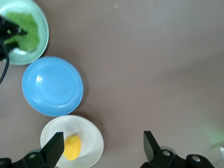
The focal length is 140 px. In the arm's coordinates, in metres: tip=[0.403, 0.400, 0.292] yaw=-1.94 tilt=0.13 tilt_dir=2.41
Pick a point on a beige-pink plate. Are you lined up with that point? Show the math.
Beige-pink plate: at (89, 136)
Going straight down, the gripper lands at: (112, 81)
Gap right in the picture ≈ -0.088 m
Gap up in the picture ≈ -0.206 m
Picture right, in the arm's axes = (cos(yaw), sin(yaw)) = (cos(-1.94), sin(-1.94)) = (-0.361, -0.933)
Picture up, in the arm's axes = (-sin(yaw), cos(yaw)) = (0.933, -0.361)
Move = gap right · picture right + gap up · picture up = -0.088 · (-0.361, -0.933) + (-0.206) · (0.933, -0.361) = (-0.160, 0.156) m
Goal = tip + move = (0.403, 0.400) + (-0.160, 0.156) = (0.243, 0.556) m
Length of the move = √((-0.160)² + 0.156²) = 0.223 m
Lined up (within 0.02 m)? 0.223 ≥ 0.02, so no
